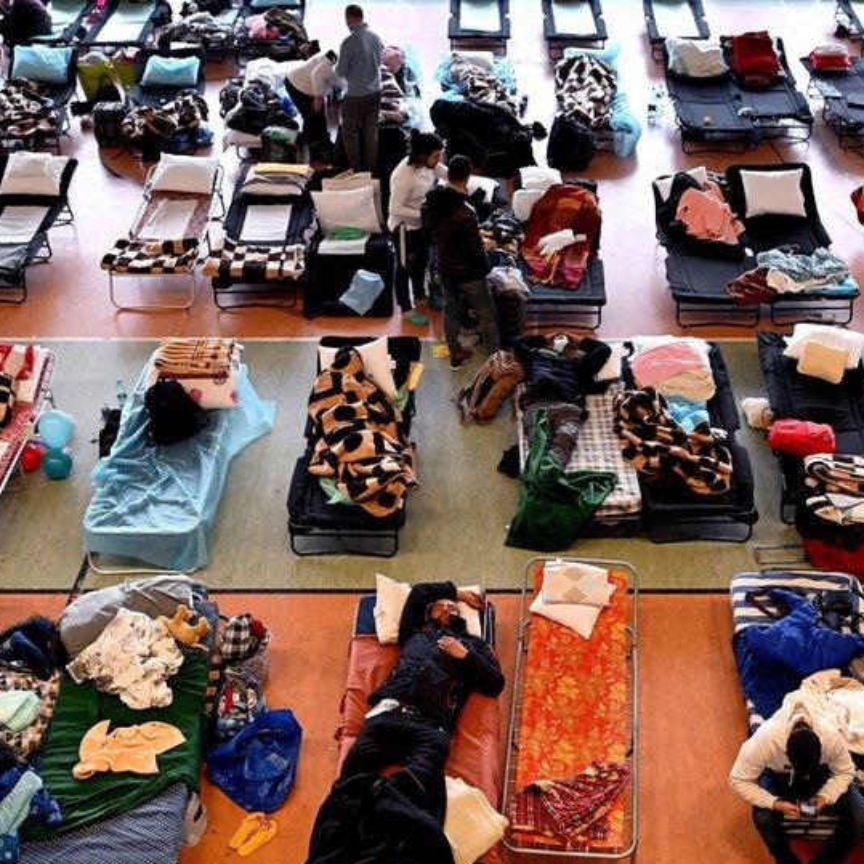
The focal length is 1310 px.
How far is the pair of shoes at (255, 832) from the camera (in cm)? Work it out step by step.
Edge pixels: (270, 816), (234, 853)
True span ~ 28.3 cm
Apparent span = sqrt((270 - 234)**2 + (853 - 816)**2) = 52 px
Distance from the camera = focal length * true span / apparent span = 1310 * 28.3 / 52 = 712.9 cm
